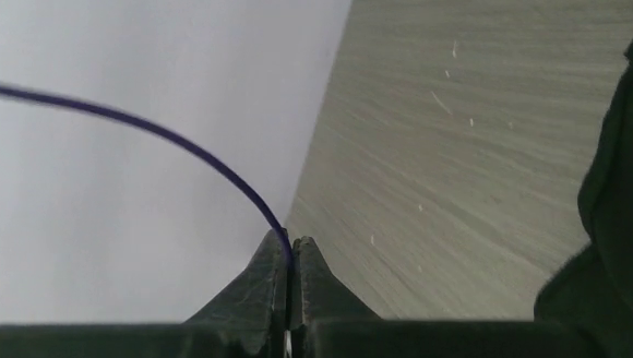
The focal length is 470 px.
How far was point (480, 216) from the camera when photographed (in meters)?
0.295

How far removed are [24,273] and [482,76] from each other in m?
0.631

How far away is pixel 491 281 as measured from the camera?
0.275 metres

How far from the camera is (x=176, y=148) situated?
645 millimetres

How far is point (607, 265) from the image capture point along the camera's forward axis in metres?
0.197

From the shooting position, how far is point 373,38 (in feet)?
1.606

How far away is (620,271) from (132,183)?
0.586 m

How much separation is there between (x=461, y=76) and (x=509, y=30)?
0.047 m

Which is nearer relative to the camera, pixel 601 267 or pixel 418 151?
pixel 601 267

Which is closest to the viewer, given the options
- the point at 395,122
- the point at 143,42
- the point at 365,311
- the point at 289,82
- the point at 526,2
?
the point at 365,311

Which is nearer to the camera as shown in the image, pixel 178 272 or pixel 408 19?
pixel 408 19

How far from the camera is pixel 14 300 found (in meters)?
0.636

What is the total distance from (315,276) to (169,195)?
0.593 m

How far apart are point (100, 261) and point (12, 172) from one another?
165 mm

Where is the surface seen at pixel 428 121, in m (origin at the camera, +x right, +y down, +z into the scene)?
(0.086, -0.044, 0.369)

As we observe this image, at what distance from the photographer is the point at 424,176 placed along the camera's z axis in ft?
1.181

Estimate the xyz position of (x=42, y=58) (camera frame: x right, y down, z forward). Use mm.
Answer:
(-333, -146, 561)

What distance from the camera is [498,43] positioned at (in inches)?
12.32

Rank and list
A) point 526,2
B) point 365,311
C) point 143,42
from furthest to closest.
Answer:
point 143,42
point 526,2
point 365,311

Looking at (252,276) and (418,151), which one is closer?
(252,276)

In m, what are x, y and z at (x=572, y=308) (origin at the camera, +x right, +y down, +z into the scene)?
(0.117, 0.059, 0.217)

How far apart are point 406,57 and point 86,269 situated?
0.524 m

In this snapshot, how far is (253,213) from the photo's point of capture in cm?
70.9
